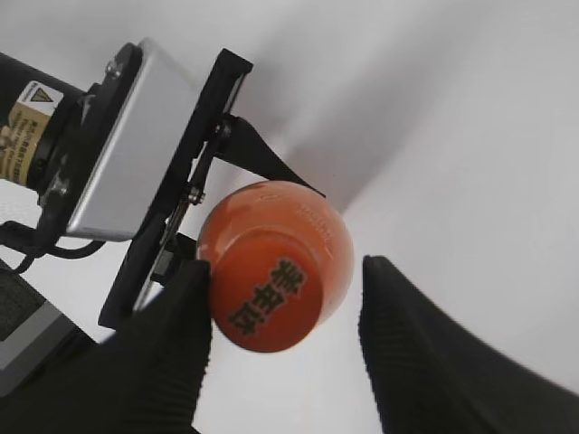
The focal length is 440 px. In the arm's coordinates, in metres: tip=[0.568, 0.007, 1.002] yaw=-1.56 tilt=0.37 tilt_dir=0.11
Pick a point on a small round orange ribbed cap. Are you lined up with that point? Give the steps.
Small round orange ribbed cap: pixel (273, 266)
Where the gripper would land: (287, 293)
Offset right in the picture ≈ -0.004 m
Offset up in the picture ≈ 0.010 m
Picture right, in the arm's axes = (cos(yaw), sin(yaw)) = (cos(-1.56), sin(-1.56)) = (0.011, -1.000)
Picture up, in the arm's axes = (-sin(yaw), cos(yaw)) = (1.000, 0.011)
Move = offset right * picture right + offset up * picture up = -0.004 * (0.011, -1.000) + 0.010 * (1.000, 0.011) = (0.010, 0.004) m
Target = tip + move = (0.568, 0.007) + (0.010, 0.004) = (0.578, 0.011) m
Distance to move = sqrt(0.010^2 + 0.004^2) = 0.011 m
Lined up (within 0.02 m)? 0.011 < 0.02, so yes
